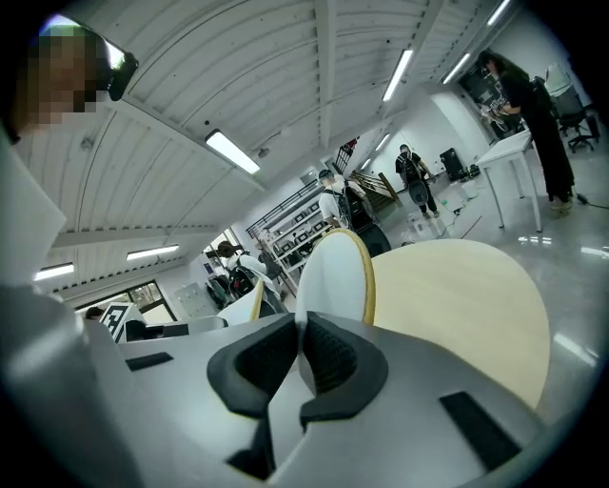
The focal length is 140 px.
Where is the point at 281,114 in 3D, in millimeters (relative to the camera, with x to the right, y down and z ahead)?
(-319, -2047, 1902)

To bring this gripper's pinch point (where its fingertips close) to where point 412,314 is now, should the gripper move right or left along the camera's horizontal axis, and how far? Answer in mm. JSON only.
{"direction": "right", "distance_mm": 351}

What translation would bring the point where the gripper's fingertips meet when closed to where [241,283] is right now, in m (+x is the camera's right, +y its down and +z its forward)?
(-0.662, 0.439, 1.403)

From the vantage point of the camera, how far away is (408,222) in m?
2.947

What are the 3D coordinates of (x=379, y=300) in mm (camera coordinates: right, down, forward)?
(315, 245, 508)

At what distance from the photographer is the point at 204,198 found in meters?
2.619

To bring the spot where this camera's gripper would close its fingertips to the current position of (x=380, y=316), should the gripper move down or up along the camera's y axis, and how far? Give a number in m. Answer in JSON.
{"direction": "down", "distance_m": 0.219}

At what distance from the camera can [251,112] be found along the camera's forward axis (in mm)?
1573

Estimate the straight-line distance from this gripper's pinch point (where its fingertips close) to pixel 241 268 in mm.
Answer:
1618

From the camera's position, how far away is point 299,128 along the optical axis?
8.002ft

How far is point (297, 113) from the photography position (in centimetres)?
204.9

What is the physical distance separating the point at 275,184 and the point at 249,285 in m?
3.038

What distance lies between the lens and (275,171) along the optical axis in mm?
3498

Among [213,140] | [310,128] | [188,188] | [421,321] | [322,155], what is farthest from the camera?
[322,155]

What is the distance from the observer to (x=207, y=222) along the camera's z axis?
3.591 m

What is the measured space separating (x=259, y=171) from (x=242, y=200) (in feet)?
3.701

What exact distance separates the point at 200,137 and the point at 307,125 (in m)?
2.071

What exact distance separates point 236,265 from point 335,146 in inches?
147.97

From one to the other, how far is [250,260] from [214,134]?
1.508m

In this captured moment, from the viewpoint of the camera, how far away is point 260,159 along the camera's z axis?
2706 mm

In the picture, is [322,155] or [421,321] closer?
[421,321]

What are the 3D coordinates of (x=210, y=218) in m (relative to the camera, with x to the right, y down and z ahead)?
(-2.449, -0.573, 3.519)

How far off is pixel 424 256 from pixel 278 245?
132.27 inches

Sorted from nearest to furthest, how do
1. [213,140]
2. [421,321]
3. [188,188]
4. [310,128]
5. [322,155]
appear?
[421,321]
[213,140]
[188,188]
[310,128]
[322,155]

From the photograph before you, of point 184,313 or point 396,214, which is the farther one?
point 396,214

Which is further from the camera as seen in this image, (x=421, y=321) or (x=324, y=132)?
(x=324, y=132)

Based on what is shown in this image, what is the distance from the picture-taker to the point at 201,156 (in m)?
1.702
